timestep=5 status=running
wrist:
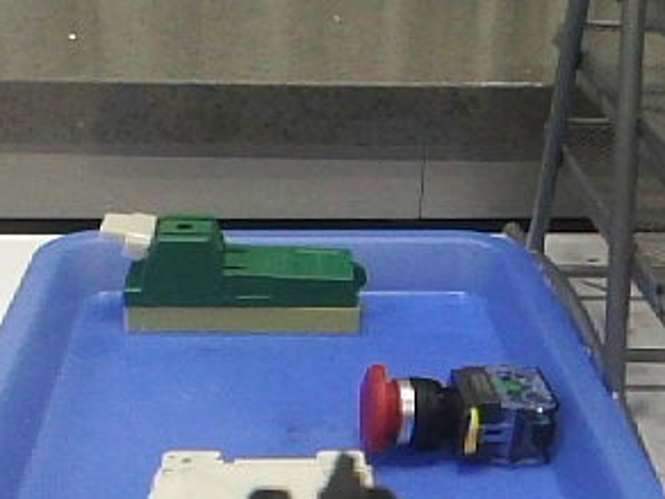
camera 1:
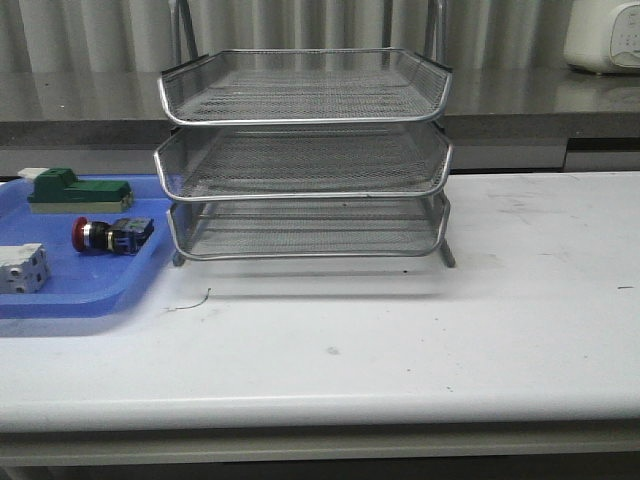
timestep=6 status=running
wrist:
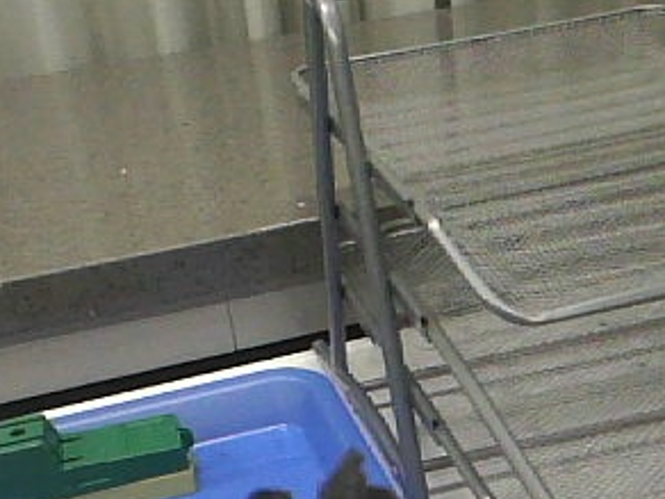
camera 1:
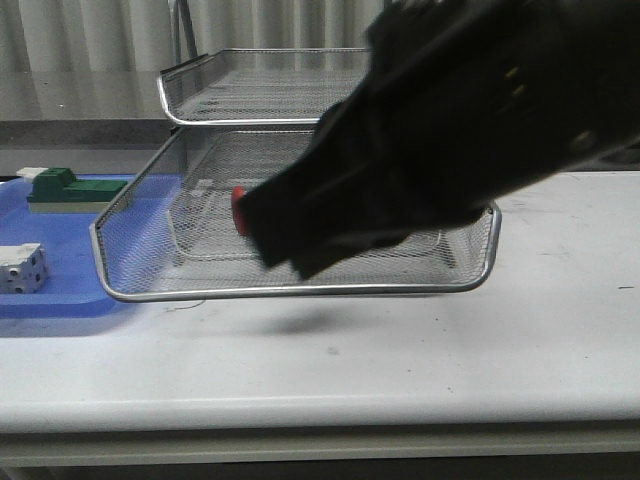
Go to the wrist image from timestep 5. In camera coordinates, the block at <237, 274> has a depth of 55.3 centimetres.
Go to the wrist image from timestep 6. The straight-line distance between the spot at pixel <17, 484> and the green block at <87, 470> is 3.7 centimetres.
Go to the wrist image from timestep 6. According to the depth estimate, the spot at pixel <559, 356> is 69.6 centimetres from the camera.
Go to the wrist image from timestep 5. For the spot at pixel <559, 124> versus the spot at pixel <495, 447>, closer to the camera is the spot at pixel <495, 447>.
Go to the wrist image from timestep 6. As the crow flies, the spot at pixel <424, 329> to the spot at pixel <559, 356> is 22.9 centimetres.
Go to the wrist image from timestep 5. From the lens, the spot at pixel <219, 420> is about 48.3 centimetres away.
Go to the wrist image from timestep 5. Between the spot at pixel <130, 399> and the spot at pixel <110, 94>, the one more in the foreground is the spot at pixel <130, 399>.
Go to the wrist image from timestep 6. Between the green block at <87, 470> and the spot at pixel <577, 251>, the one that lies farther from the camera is the green block at <87, 470>.
